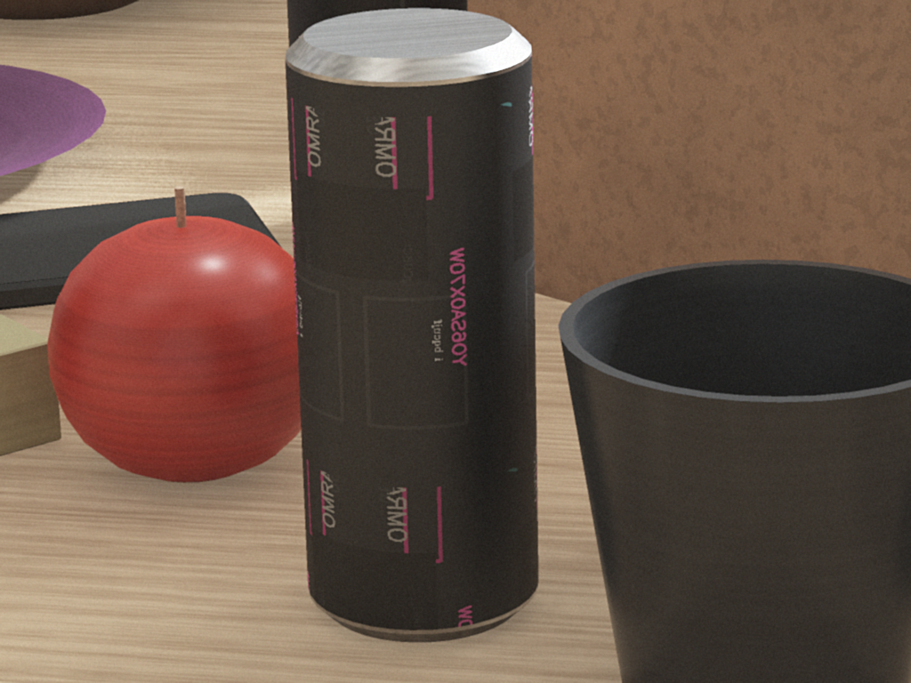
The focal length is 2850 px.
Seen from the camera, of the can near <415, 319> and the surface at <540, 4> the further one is the surface at <540, 4>.
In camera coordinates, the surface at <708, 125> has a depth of 796mm.
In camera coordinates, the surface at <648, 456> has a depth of 561mm.
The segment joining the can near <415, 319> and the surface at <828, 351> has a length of 92mm.
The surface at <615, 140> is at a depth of 822mm.
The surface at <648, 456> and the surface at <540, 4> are 294mm apart.
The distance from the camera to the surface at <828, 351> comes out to 622mm.
